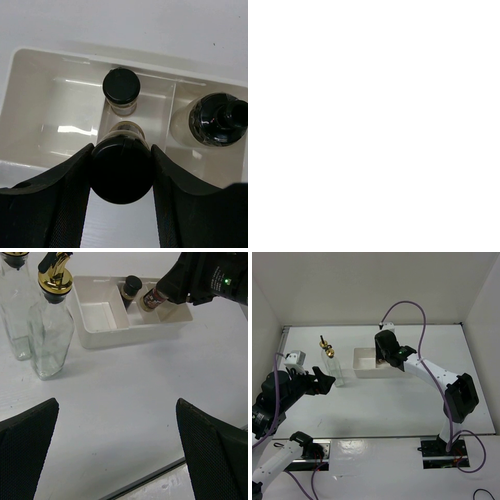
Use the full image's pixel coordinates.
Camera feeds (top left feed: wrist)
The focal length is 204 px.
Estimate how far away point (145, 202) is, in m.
0.31
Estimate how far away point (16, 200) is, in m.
0.05
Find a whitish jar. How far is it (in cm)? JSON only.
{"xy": [218, 121], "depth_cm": 19.6}
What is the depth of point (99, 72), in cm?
27.8
